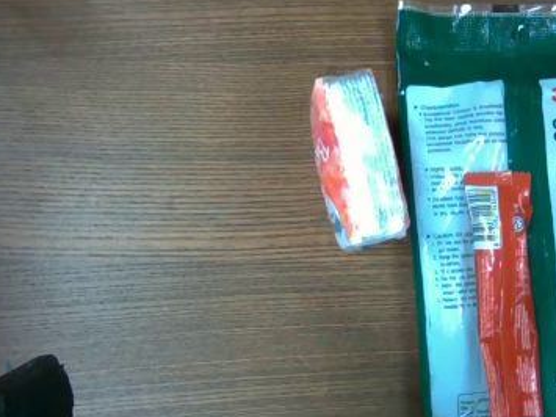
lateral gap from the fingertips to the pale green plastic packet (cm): 9.6 right
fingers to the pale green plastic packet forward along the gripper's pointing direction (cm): 19.0
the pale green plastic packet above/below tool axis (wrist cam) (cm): 0.5 up
